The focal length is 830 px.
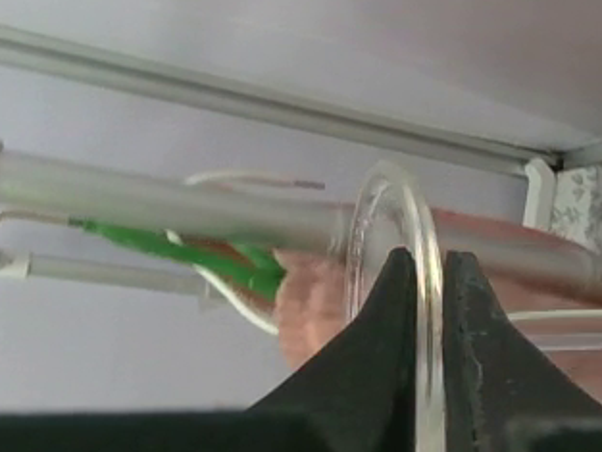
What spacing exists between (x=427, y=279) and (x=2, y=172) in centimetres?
22.6

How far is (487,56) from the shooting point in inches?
24.65

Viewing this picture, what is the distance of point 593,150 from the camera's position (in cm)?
82.8

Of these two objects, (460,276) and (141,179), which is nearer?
(460,276)

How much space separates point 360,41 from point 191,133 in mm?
266

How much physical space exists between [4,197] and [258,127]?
0.565 metres

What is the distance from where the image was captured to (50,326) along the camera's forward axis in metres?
0.818

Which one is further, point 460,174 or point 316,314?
point 460,174

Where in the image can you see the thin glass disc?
(401, 239)

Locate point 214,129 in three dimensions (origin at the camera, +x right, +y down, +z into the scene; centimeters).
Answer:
(-8.3, -9.8, 85.8)

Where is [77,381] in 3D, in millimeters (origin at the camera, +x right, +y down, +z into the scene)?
(-200, 142, 821)

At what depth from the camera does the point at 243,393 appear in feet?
2.803

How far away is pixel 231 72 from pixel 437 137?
0.237m

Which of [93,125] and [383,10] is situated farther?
[93,125]

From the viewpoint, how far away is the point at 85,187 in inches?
12.61

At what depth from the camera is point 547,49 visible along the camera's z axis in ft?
1.946

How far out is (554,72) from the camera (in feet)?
2.079

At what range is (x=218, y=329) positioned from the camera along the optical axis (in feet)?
2.793
